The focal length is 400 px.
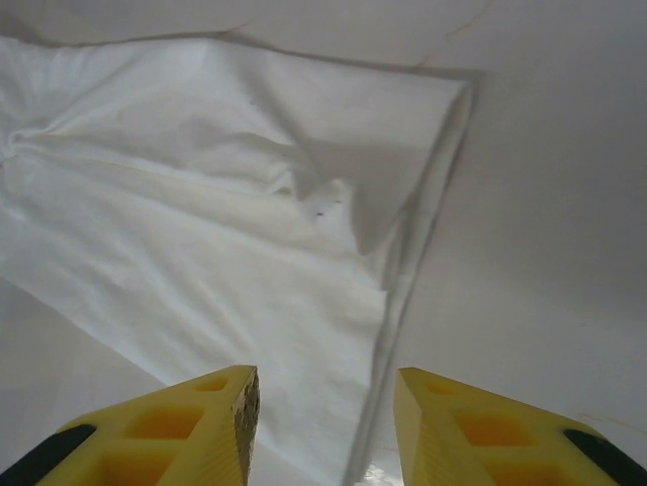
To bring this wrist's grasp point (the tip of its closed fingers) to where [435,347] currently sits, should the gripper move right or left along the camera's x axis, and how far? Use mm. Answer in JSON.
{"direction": "right", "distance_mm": 47}

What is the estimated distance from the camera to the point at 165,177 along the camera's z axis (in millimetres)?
261

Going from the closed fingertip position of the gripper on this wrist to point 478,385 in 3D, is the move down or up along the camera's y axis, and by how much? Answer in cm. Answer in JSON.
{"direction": "down", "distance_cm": 2.4}

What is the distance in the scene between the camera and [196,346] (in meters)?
0.232

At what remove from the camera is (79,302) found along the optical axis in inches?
11.67

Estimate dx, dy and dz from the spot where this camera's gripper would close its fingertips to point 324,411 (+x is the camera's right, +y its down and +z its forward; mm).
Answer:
(0, 47, 95)

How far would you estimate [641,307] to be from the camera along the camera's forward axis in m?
0.138

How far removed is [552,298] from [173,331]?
0.204m

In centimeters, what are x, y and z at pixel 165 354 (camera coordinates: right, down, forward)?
(-9.6, 6.9, 24.3)

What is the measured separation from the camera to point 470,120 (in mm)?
172

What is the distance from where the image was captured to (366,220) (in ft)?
0.614

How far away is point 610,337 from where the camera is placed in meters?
0.141

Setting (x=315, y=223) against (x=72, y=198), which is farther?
(x=72, y=198)

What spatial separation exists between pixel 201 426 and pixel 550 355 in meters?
0.136

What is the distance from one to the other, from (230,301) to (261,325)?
0.082 ft

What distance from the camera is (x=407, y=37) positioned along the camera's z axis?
0.630 ft

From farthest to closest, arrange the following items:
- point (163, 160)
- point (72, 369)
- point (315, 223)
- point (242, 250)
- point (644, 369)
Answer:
point (72, 369) > point (163, 160) > point (242, 250) > point (315, 223) > point (644, 369)

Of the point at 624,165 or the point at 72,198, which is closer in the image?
the point at 624,165

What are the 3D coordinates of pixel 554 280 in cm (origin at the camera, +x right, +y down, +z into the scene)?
(8.9, 1.4, 15.0)

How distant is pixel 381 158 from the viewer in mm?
189

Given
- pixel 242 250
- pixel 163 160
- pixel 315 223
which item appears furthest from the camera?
pixel 163 160

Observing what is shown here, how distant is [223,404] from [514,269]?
0.424 ft

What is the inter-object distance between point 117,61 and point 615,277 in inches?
13.50

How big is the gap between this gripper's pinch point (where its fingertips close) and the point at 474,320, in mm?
91

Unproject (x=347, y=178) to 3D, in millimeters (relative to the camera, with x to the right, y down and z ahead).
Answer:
(12, -31, 193)

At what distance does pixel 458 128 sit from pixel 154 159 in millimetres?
197

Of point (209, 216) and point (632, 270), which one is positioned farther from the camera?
point (209, 216)
